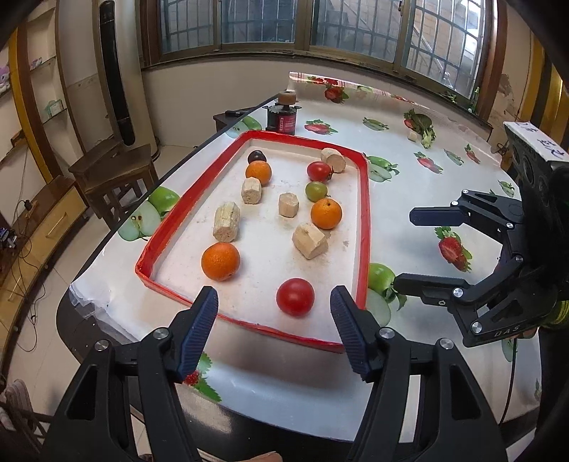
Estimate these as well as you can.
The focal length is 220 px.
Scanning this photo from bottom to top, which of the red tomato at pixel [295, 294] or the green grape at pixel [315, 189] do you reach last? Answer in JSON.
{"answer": "the green grape"}
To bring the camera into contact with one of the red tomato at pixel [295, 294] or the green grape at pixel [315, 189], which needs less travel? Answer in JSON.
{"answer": "the red tomato"}
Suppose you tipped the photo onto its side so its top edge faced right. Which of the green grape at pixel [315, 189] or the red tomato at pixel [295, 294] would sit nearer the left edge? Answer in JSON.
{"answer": "the red tomato"}
